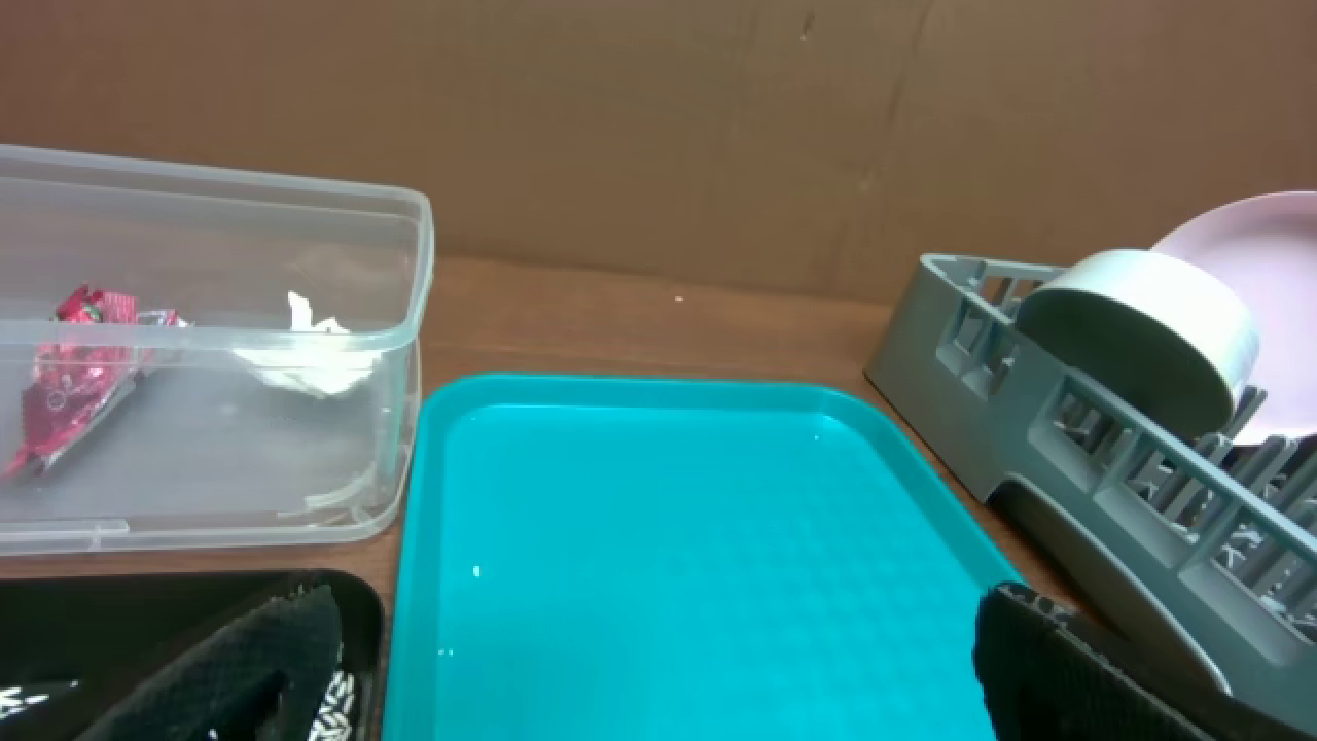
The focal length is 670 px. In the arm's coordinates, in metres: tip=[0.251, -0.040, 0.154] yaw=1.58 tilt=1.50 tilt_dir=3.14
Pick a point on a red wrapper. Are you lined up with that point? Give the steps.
Red wrapper: at (85, 377)
Going straight down, the gripper lands: below the picture
Gap right in the picture ≈ -0.187 m
Gap up in the picture ≈ 0.132 m
Picture right, in the arm's axes = (cos(yaw), sin(yaw)) = (cos(1.58), sin(1.58)) = (-0.009, 1.000)
Picture up, in the arm's axes = (-sin(yaw), cos(yaw)) = (-1.000, -0.009)
Move = gap right × picture right + gap up × picture up = -0.187 × (-0.009, 1.000) + 0.132 × (-1.000, -0.009) = (-0.130, -0.188) m
Target = tip + move = (0.251, -0.040) + (-0.130, -0.188) = (0.121, -0.228) m
Length of the move = √((-0.130)² + (-0.188)²) = 0.229 m
Lined up (within 0.02 m)? 0.229 ≥ 0.02, so no
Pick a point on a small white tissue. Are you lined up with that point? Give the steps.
Small white tissue: at (322, 373)
Going straight down, the gripper lands: below the picture
Gap right in the picture ≈ -0.115 m
Gap up in the picture ≈ 0.151 m
Picture right, in the arm's axes = (cos(yaw), sin(yaw)) = (cos(1.58), sin(1.58)) = (-0.009, 1.000)
Picture up, in the arm's axes = (-sin(yaw), cos(yaw)) = (-1.000, -0.009)
Move = gap right × picture right + gap up × picture up = -0.115 × (-0.009, 1.000) + 0.151 × (-1.000, -0.009) = (-0.150, -0.116) m
Target = tip + move = (0.251, -0.040) + (-0.150, -0.116) = (0.101, -0.156) m
Length of the move = √((-0.150)² + (-0.116)²) = 0.190 m
Lined up (within 0.02 m)? 0.190 ≥ 0.02, so no
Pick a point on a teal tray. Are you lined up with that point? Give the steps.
Teal tray: at (702, 565)
Going straight down, the gripper lands: below the picture
Gap right in the picture ≈ 0.056 m
Gap up in the picture ≈ 0.173 m
Picture right, in the arm's axes = (cos(yaw), sin(yaw)) = (cos(1.58), sin(1.58)) = (-0.009, 1.000)
Picture up, in the arm's axes = (-sin(yaw), cos(yaw)) = (-1.000, -0.009)
Move = gap right × picture right + gap up × picture up = 0.056 × (-0.009, 1.000) + 0.173 × (-1.000, -0.009) = (-0.174, 0.054) m
Target = tip + move = (0.251, -0.040) + (-0.174, 0.054) = (0.077, 0.014) m
Length of the move = √((-0.174)² + 0.054²) = 0.182 m
Lined up (within 0.02 m)? 0.182 ≥ 0.02, so no
